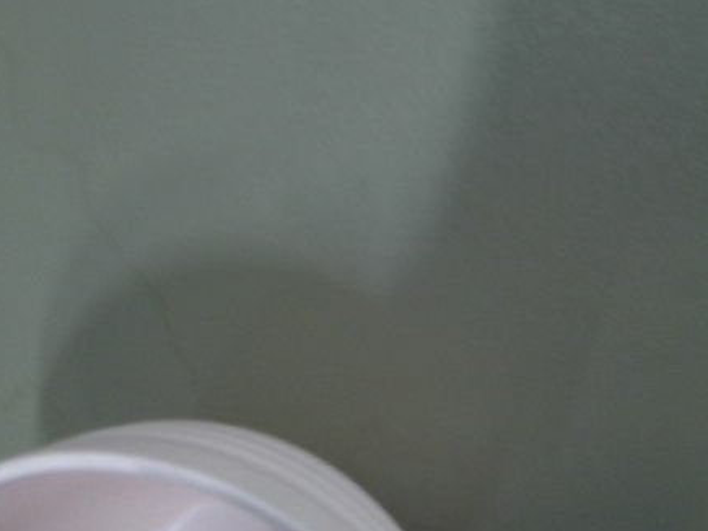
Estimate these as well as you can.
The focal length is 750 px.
The surface at (233, 75) is how far from the camera?
16.8 centimeters
The surface at (658, 241) is how far from the camera?
15.3 centimeters
The surface at (118, 290) is how far from the camera?
18.5 centimeters
The surface at (568, 380) is how far from the camera?
16.3 centimeters
The surface at (526, 365) is how far from the camera?
16.5 centimeters
The surface at (461, 78) is how far from the camera?
15.6 centimeters
Next, the distance between the surface at (233, 75) and the surface at (461, 78).
5.1 centimeters
distance camera the surface at (161, 336)
18.4 centimeters
